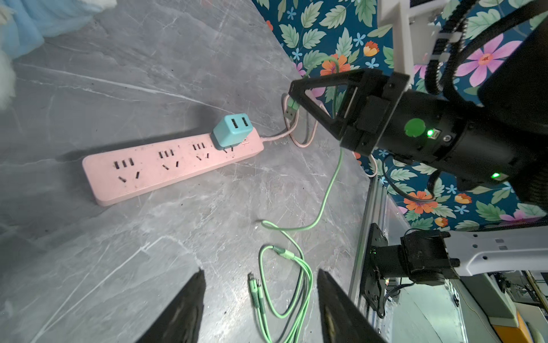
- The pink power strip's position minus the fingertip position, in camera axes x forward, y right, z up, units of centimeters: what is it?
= (9.4, -13.9, 5.0)
